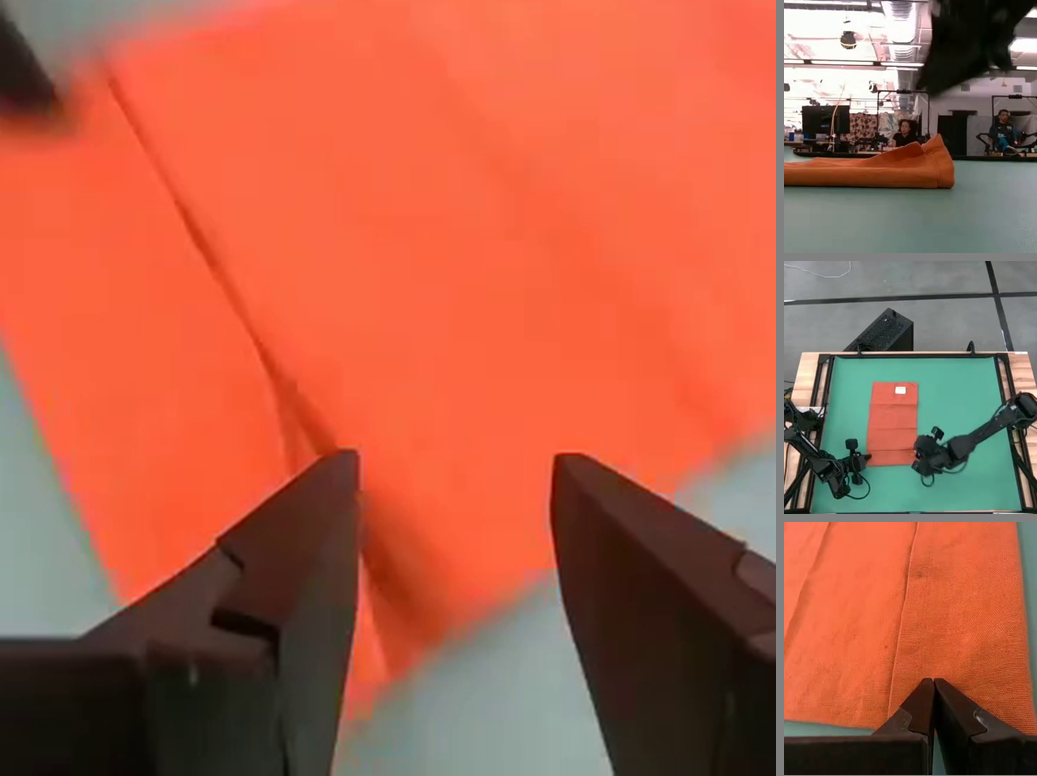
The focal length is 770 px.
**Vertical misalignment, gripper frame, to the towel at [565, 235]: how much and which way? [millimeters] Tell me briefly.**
Roughly 6 mm up.

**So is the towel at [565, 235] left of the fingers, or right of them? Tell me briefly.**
Hmm, right.

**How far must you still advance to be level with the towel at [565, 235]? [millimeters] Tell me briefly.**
148 mm ahead.

